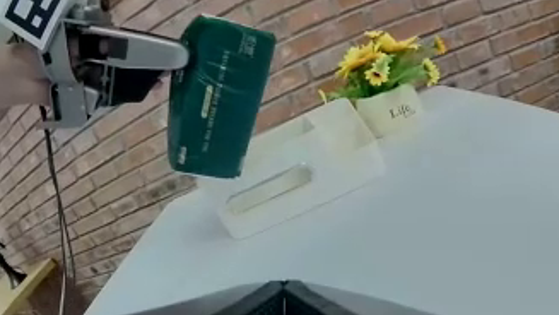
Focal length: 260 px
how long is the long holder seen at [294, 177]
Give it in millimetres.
My estimate is 239 mm.
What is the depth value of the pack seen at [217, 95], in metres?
Looks like 0.236 m.
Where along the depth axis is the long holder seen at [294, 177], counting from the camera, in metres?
The camera is 0.335 m from the long holder seen at [294, 177].
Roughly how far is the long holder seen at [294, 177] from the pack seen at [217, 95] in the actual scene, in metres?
Just about 0.150 m.
